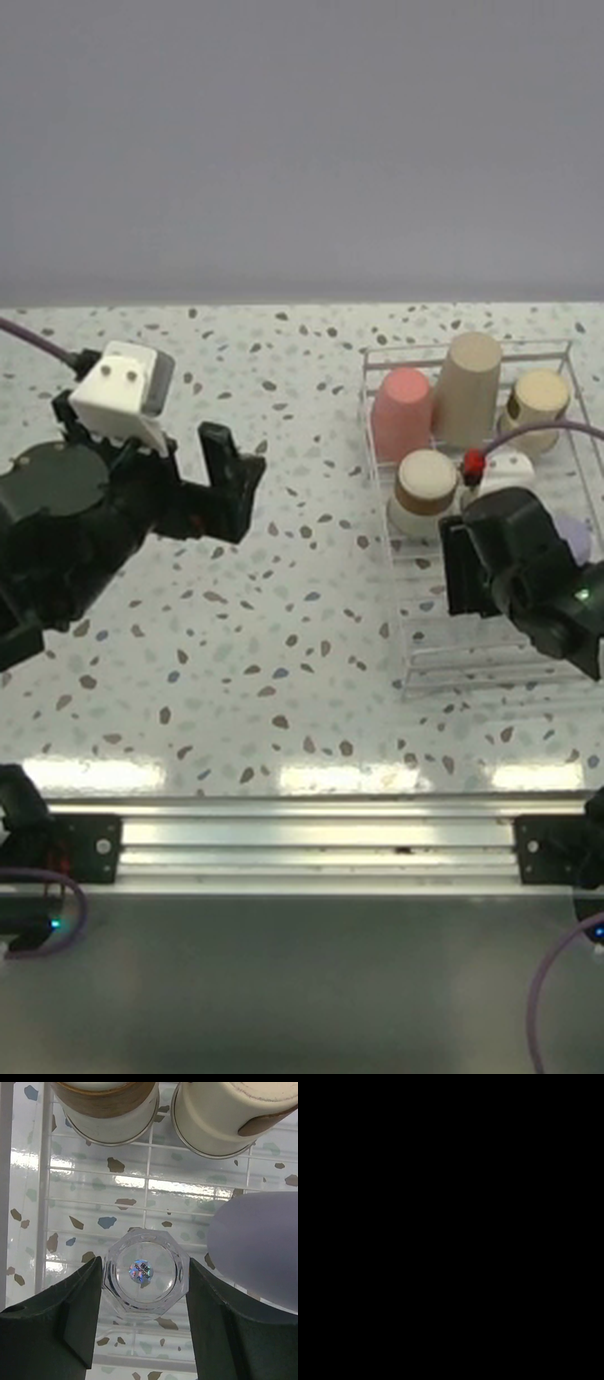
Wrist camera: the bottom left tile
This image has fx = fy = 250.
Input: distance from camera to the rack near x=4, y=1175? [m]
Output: 0.241 m.
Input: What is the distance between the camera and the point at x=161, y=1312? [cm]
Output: 13.8 cm.
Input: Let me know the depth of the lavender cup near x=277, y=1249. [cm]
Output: 11.6 cm.
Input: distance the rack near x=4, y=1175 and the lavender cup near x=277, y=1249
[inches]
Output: 9.8 in.
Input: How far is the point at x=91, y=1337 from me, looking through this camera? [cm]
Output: 11.5 cm.
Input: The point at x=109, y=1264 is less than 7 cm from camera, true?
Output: No.
